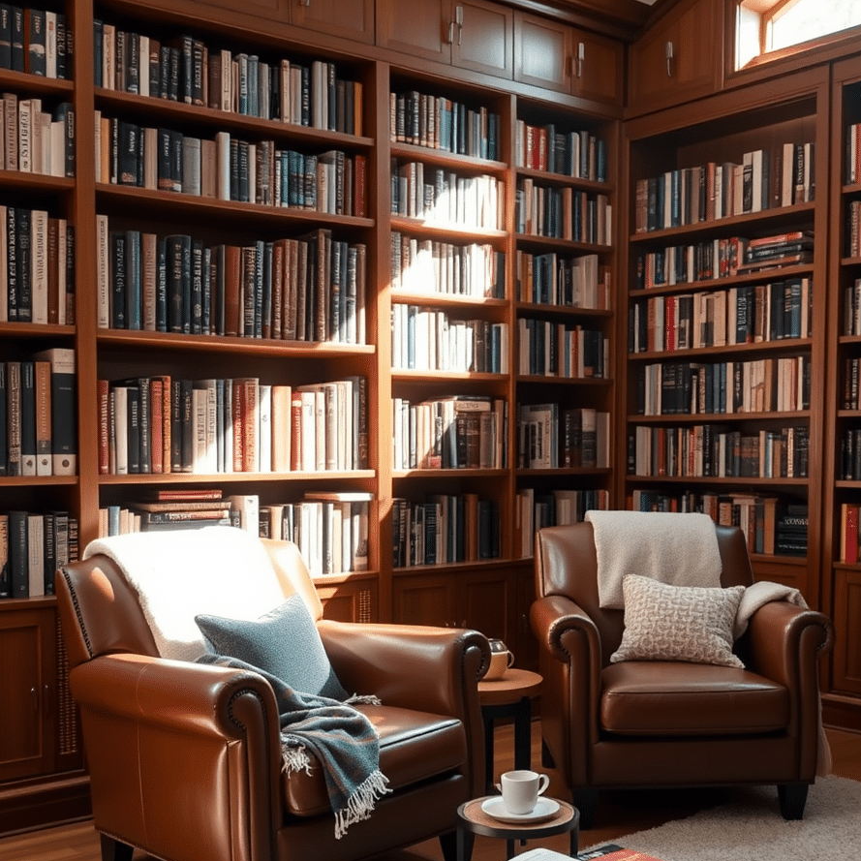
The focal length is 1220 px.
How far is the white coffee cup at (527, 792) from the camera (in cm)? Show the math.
Opposite edges: (499, 782), (549, 782)
True span ~ 10.5 cm
Span in pixels = 549 - 499 = 50 px
Depth = focal length * true span / span in pixels = 1220 * 10.5 / 50 = 256.2 cm
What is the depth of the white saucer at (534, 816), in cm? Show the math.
Opposite edges: (482, 809), (558, 810)
True span ~ 16.3 cm
Span in pixels = sqrt((558 - 482)**2 + (810 - 809)**2) = 76 px
Depth = focal length * true span / span in pixels = 1220 * 16.3 / 76 = 261.7 cm
